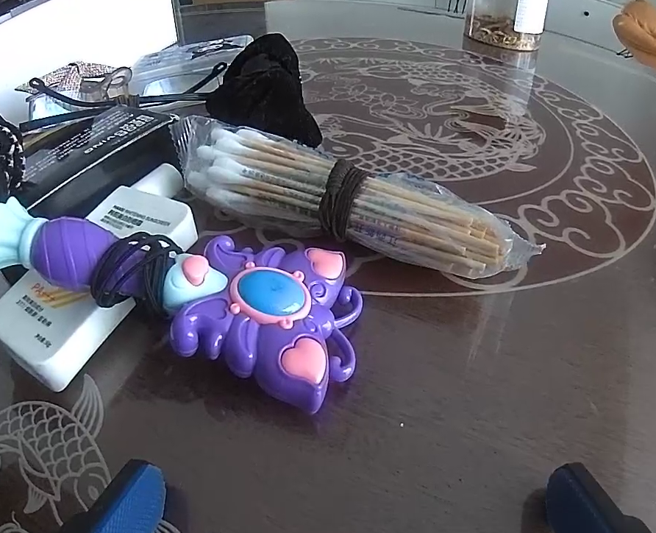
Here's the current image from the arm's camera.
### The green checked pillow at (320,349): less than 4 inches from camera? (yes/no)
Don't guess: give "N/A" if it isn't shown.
N/A

### So which is further, pixel (248,358) or pixel (59,162)?
pixel (59,162)

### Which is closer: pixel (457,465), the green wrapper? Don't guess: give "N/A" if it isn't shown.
N/A

### Is the white rectangular bottle nearer to the point the photo was taken from than pixel (240,184)? (yes/no)
Don't guess: give "N/A" if it isn't shown.
Yes.

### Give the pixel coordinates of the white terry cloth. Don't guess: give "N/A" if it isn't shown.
N/A

### Which would the camera see as farther away: pixel (257,214) or pixel (341,125)?
pixel (341,125)

